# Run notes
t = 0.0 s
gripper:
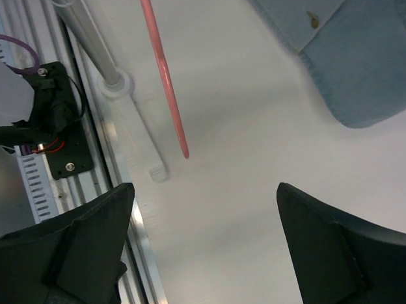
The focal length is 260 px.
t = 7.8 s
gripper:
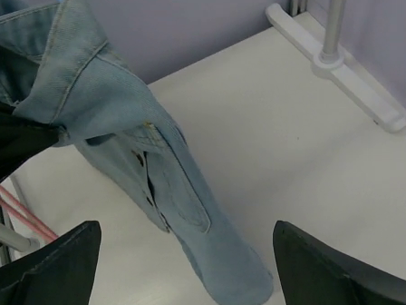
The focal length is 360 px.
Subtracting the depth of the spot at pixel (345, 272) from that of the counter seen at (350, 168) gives 49.7 cm.
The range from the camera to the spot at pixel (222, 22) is 74.6 cm.
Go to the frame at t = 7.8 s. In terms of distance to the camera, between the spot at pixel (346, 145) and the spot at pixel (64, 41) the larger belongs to the spot at pixel (346, 145).
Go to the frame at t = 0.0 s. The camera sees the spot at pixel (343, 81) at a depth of 44.8 cm.
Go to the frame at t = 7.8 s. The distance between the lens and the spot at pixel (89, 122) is 25.0 cm.
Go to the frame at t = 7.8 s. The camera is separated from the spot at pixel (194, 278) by 52.7 cm.
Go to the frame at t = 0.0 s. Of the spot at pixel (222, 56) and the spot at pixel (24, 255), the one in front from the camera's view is the spot at pixel (24, 255).
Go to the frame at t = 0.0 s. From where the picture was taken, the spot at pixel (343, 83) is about 44.7 cm away.
